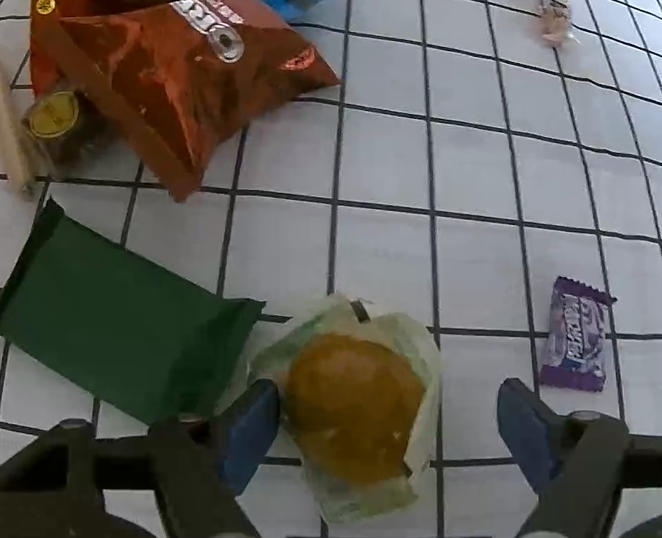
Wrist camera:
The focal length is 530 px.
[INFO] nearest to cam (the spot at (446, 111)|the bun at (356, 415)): bun at (356, 415)
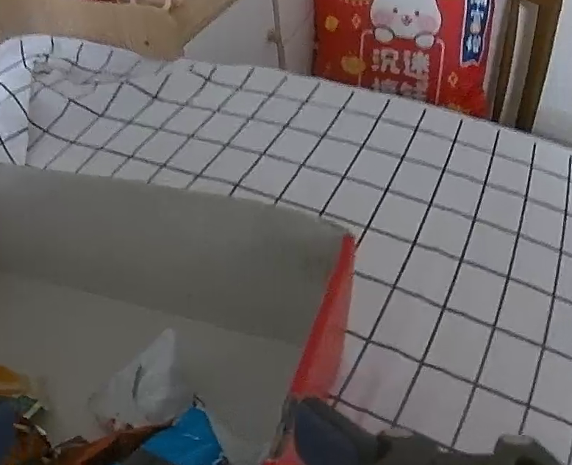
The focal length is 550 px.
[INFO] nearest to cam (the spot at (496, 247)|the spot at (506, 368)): spot at (506, 368)
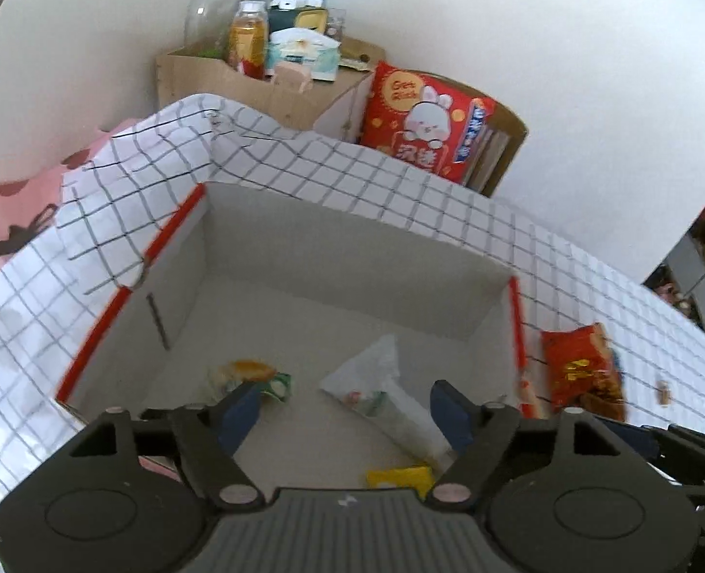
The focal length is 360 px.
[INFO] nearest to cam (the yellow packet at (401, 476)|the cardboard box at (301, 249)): yellow packet
